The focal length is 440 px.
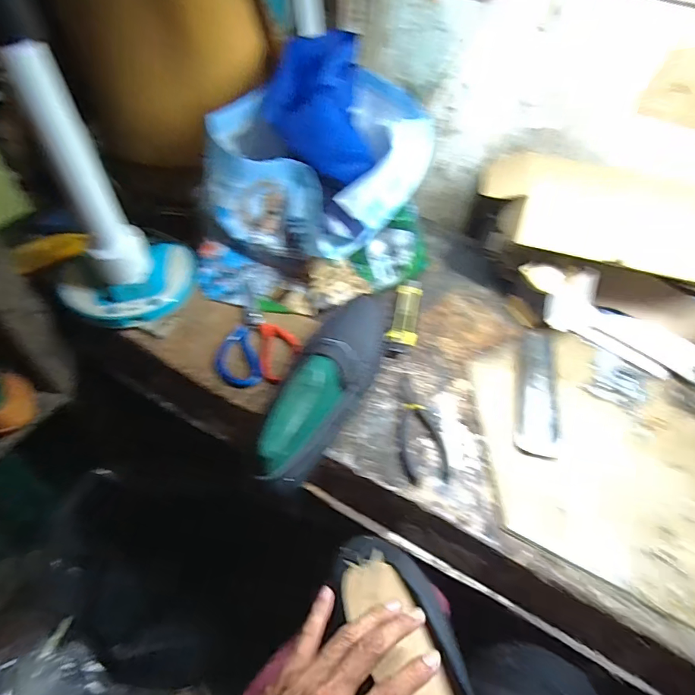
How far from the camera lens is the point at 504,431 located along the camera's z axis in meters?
0.561

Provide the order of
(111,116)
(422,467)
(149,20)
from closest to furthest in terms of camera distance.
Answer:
(422,467) → (149,20) → (111,116)

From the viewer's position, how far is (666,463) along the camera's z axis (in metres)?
0.556

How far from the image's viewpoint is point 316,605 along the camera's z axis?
0.403 metres

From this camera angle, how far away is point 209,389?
1.915 feet

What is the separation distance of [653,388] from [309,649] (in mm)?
554

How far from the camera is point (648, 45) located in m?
0.627

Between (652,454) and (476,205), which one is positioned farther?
(476,205)

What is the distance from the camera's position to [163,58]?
0.625 meters

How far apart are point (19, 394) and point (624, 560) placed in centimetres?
79.2

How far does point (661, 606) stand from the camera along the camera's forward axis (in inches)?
17.43

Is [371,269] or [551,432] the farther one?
[371,269]

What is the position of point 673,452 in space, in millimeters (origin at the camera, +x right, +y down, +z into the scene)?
(416, 134, 562)

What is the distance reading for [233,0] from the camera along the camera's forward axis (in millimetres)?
617

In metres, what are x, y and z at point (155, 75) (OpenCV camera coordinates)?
(-0.277, -0.392, 0.635)

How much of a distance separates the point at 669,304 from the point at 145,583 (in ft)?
3.314

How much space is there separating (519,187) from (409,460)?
16.16 inches

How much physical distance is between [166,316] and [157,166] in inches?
10.66

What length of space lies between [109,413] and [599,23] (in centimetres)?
97.7

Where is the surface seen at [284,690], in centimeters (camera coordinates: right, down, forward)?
(-4.8, 26.1, 33.6)

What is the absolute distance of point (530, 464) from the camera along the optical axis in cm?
53.6

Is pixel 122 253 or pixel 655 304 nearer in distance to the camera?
pixel 122 253

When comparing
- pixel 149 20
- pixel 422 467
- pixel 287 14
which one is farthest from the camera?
pixel 287 14
